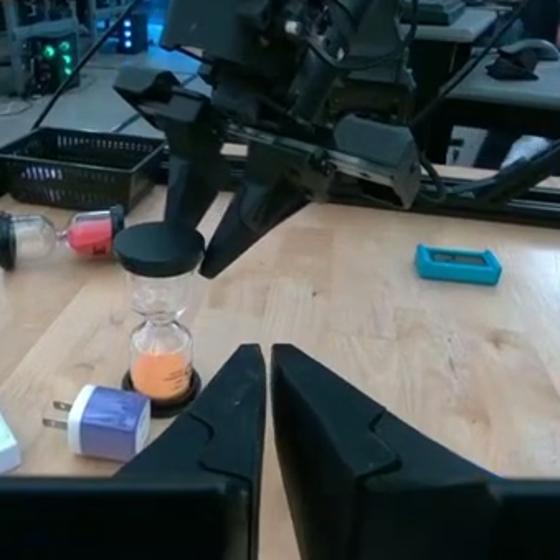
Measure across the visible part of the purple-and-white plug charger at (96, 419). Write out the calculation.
Actual size ≈ 3.4 cm
Opposite edges: (91, 457), (102, 386)
Apparent size = √((102 − 91)² + (457 − 386)²) = 72 px
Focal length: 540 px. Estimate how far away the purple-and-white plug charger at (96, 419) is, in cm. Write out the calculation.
Depth = focal length × actual size ÷ apparent size = 540 × 3.4 ÷ 72 = 25.5 cm
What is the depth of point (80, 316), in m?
0.38
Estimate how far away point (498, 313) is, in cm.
39.9
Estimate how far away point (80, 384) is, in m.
0.32
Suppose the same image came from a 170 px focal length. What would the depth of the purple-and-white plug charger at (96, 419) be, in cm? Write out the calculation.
Depth = focal length × actual size ÷ apparent size = 170 × 3.4 ÷ 72 = 8.0 cm
